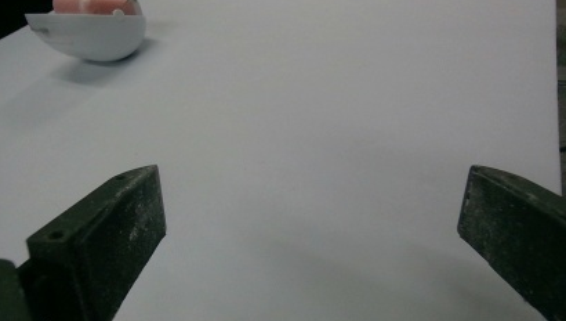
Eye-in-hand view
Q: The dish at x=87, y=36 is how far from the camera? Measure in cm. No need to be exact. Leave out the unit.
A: 29
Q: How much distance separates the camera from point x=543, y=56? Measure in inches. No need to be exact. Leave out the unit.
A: 7
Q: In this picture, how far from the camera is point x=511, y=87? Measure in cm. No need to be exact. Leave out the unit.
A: 16
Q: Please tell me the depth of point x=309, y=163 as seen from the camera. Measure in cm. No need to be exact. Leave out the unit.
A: 16
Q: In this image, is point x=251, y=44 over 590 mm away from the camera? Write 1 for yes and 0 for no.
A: 0
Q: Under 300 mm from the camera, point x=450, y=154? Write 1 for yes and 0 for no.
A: 1
